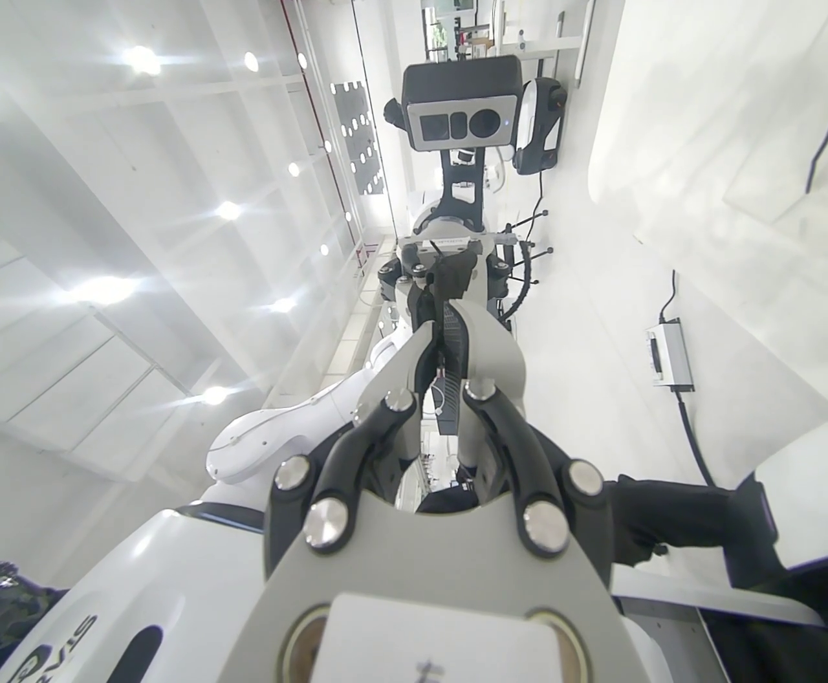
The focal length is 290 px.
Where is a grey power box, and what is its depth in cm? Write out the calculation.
Pixel: (668, 354)
Edge pixels: (661, 323), (674, 388)
Size in pixels = √((674 - 661)² + (388 - 323)²) = 66 px
True size ≈ 24.9 cm
Depth = focal length × true size / size in pixels = 290 × 24.9 / 66 = 109.4 cm
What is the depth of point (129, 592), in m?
0.274
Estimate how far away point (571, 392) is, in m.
2.237
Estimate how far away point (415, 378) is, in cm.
9.9
